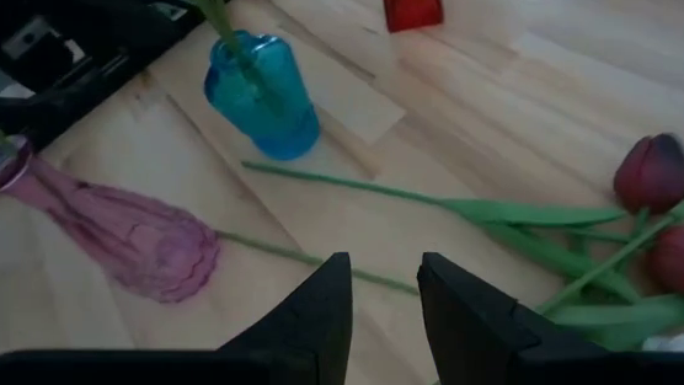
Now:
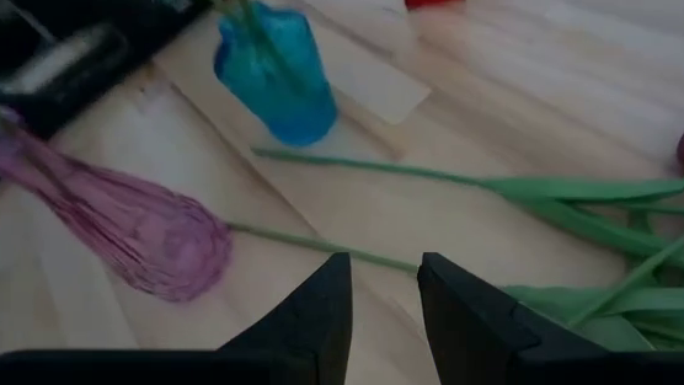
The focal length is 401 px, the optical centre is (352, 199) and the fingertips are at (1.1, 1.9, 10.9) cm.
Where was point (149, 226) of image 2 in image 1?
[144, 237]
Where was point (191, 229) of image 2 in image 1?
[182, 239]
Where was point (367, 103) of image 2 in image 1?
[347, 123]
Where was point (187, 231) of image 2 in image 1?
[178, 241]
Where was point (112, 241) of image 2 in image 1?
[110, 251]
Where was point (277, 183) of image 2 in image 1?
[263, 197]
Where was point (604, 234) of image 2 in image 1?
[546, 256]
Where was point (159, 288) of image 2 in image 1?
[150, 291]
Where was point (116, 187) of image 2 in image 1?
[115, 203]
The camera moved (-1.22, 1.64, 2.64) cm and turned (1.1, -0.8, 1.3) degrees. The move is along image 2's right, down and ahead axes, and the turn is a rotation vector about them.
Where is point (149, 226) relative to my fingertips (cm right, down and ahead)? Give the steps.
Same point in image 1: (144, 237)
Lens distortion: small
With the camera's turn undone = (144, 237) rotated by (-1.1, 0.8, -1.3) degrees = (152, 249)
Parallax in y = 249 - 226 = 23 px
Pixels from centre = 249 - 199 = 50 px
Depth = (focal length * move down - pixels from centre * move ahead) / parallax = (401 * 1.64 - 50 * 2.64) / 23 = (657.64 - 132) / 23 = 525.64 / 23 = 22.9 cm
Right of the camera = (x - centre x) * depth / focal length = (149 - 352) * 22.9 / 401 = -11.6 cm
Down from the camera = (y - centre y) * depth / focal length = (226 - 199) * 22.9 / 401 = 1.5 cm
Offset = (right, down, depth) - fingertips = (-11.6, 1.5, 22.9) - (1.1, 1.9, 10.9) = (-12.7, -0.4, 12.0) cm
Between the fingers? no
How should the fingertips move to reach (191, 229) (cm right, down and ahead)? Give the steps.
Same point in image 1: (182, 239)
Lens distortion: small
With the camera's turn undone = (182, 239) rotated by (-1.1, 0.8, -1.3) degrees = (189, 250)
Parallax in y = 250 - 229 = 21 px
Pixels from centre = 250 - 199 = 51 px
Depth = (focal length * move down - pixels from centre * move ahead) / parallax = (401 * 1.64 - 51 * 2.64) / 21 = (657.64 - 134.64) / 21 = 523 / 21 = 24.9 cm
Right of the camera = (x - centre x) * depth / focal length = (191 - 352) * 24.9 / 401 = -10.0 cm
Down from the camera = (y - centre y) * depth / focal length = (229 - 199) * 24.9 / 401 = 1.9 cm
Offset = (right, down, depth) - fingertips = (-10.0, 1.9, 24.9) - (1.1, 1.9, 10.9) = (-11.1, 0.0, 14.0) cm
Between the fingers? no
